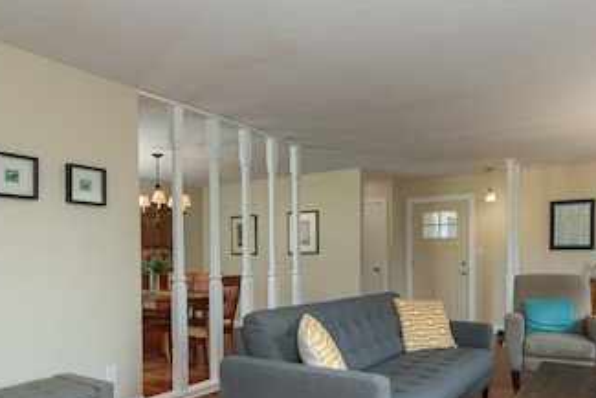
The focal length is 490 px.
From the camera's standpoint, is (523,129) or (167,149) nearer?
(523,129)

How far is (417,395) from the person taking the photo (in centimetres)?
221

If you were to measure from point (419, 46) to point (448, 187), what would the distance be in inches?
183

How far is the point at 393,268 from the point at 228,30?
17.2ft

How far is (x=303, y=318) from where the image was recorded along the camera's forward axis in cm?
250

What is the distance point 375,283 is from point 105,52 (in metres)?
5.22

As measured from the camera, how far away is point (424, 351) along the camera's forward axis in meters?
3.22

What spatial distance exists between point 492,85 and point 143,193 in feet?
18.7

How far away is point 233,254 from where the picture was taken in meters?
7.76

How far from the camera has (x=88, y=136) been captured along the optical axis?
3313mm

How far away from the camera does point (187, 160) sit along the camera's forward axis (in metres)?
5.95

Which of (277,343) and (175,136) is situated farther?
(175,136)

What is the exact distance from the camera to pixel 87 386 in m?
2.61

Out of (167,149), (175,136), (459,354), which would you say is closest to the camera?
(459,354)

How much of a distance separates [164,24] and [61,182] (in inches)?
47.3

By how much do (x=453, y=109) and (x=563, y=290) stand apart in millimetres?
1831

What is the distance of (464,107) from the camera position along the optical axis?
12.5ft

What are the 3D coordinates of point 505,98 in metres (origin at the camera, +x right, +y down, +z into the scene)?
(1.50, -0.70, 3.59)

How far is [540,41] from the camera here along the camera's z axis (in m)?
2.67

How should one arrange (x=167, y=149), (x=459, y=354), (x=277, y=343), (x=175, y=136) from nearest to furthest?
(x=277, y=343), (x=459, y=354), (x=175, y=136), (x=167, y=149)

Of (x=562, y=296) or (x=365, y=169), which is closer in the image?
(x=562, y=296)

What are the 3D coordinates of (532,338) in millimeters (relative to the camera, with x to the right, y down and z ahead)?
(1880, 1116, 3699)

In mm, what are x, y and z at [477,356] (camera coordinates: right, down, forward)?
(1177, 1031, 3025)
